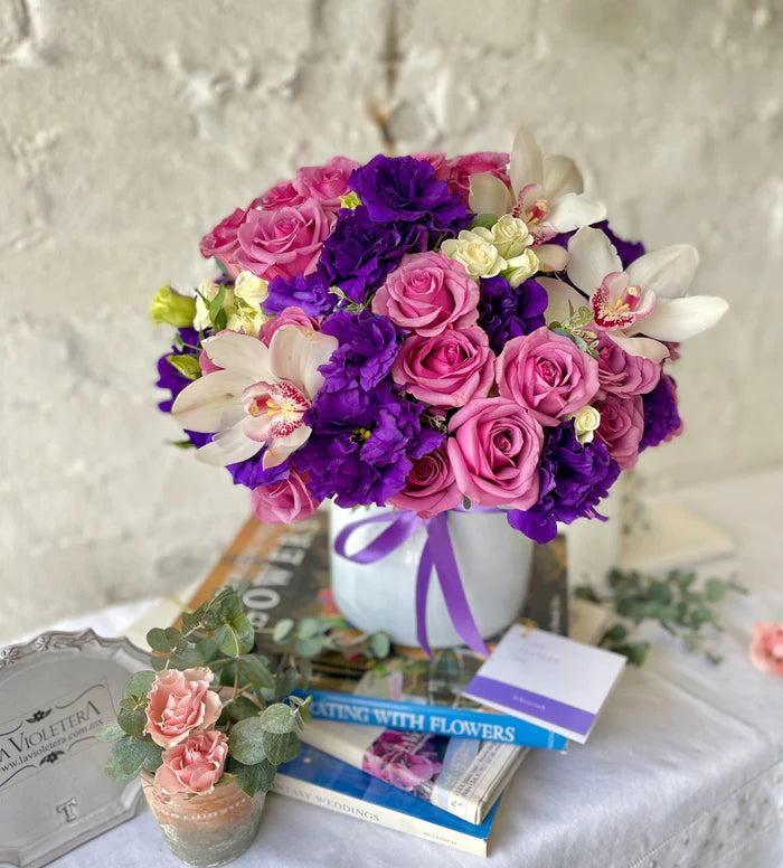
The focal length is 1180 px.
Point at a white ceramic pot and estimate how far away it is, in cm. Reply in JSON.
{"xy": [398, 568], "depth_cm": 82.0}
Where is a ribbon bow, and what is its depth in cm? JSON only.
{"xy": [428, 559], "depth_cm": 79.9}
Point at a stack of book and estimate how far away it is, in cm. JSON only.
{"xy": [395, 700], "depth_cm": 79.3}
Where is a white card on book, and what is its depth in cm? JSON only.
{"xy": [547, 680], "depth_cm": 80.3}
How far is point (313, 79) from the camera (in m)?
1.038
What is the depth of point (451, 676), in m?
0.820
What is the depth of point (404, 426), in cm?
68.1
